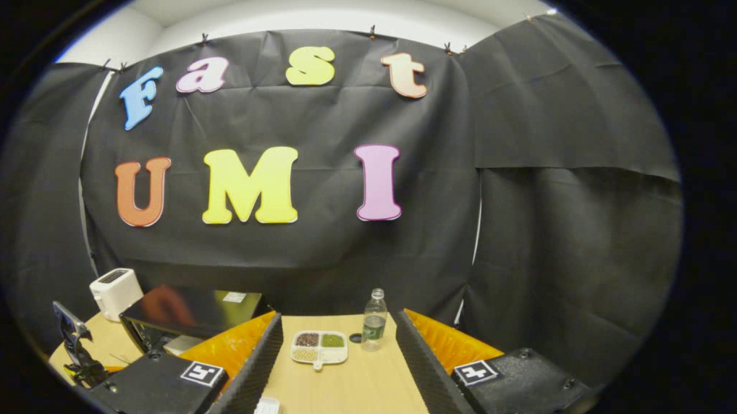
how far is it point <431, 245> to the divided dish at <319, 347>
In m, please. Format: JSON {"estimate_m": 0.600}
how far is it point <493, 261> to point <185, 273>
In m, please. Format: JSON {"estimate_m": 1.208}
how far is it point <227, 293> to point <198, 328>
In m, please. Format: JSON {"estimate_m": 0.185}
how far is it point <289, 77> to point <239, 226>
In m, please. Format: JSON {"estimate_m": 0.686}
